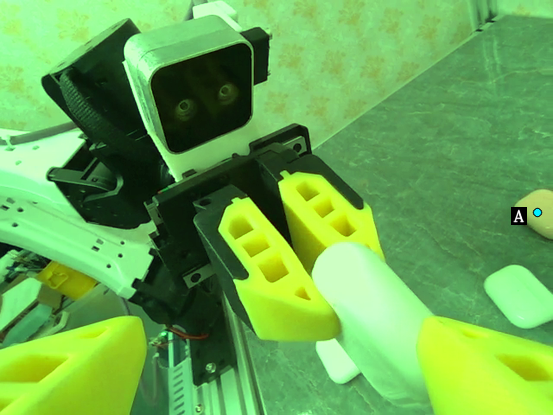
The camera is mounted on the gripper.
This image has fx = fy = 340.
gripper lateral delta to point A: Right by 27.6 cm
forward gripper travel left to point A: 25.1 cm
